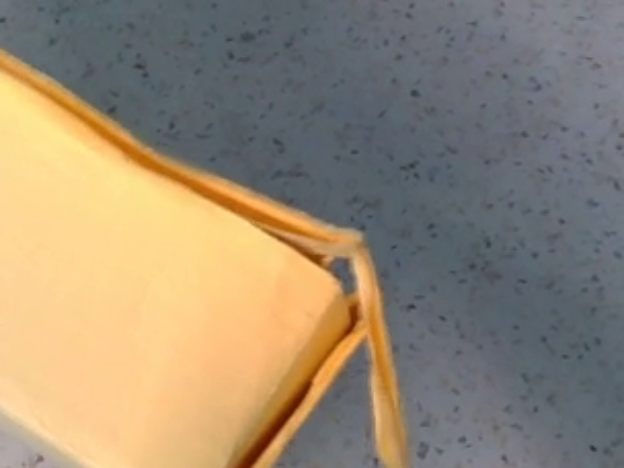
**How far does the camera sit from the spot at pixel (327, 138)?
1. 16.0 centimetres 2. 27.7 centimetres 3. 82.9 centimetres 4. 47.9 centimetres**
2.

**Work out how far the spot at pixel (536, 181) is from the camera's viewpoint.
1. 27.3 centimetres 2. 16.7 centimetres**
1.

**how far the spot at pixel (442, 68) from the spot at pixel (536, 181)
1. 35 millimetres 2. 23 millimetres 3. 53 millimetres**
3.

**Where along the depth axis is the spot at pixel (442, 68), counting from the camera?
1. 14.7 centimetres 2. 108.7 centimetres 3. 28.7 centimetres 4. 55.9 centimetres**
3.

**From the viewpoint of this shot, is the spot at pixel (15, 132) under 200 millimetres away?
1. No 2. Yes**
2.

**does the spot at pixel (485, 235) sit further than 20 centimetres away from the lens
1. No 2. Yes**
2.

